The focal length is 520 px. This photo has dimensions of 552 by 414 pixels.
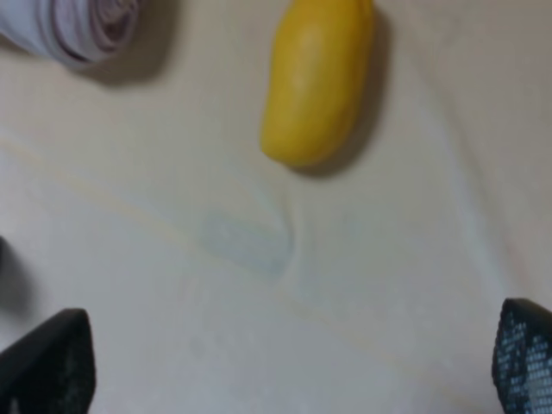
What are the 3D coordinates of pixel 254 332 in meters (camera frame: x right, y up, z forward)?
(-0.017, -0.089, 0.374)

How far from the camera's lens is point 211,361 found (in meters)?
0.380

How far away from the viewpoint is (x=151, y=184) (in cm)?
38.5

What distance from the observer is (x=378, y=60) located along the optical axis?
13.96 inches

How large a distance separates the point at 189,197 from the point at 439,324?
7.62 inches

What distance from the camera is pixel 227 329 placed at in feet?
1.239

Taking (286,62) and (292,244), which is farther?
(292,244)

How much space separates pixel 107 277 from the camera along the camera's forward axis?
0.393m

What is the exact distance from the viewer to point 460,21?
0.345 m

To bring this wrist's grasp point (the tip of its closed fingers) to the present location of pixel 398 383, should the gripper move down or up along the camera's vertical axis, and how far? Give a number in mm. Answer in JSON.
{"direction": "down", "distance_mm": 89}

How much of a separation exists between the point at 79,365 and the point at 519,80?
1.080 ft

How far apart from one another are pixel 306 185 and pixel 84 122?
0.172 m

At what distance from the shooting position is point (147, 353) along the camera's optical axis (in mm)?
389

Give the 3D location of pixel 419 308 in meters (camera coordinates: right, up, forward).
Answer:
(0.095, -0.068, 0.353)

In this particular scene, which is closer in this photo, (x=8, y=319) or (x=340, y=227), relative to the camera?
(x=340, y=227)

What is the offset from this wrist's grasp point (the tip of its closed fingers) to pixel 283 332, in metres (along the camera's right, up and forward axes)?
(0.001, -0.058, 0.250)

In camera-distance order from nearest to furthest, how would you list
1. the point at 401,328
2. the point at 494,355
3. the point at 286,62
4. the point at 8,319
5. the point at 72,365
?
the point at 72,365
the point at 494,355
the point at 286,62
the point at 401,328
the point at 8,319

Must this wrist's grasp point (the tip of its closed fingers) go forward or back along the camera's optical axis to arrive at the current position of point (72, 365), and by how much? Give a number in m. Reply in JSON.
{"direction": "back", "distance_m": 0.029}

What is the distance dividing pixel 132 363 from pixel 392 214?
0.714 feet

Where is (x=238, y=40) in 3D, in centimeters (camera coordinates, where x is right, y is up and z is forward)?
(-2.8, 11.7, 37.0)

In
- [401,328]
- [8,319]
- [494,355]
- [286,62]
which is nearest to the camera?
[494,355]

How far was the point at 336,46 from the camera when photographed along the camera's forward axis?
0.309 meters

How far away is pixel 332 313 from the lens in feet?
1.193

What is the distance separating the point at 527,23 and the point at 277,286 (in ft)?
0.780

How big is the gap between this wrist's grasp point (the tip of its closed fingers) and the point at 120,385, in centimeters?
3.8

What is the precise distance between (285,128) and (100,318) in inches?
8.01

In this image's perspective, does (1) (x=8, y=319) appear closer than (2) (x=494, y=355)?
No
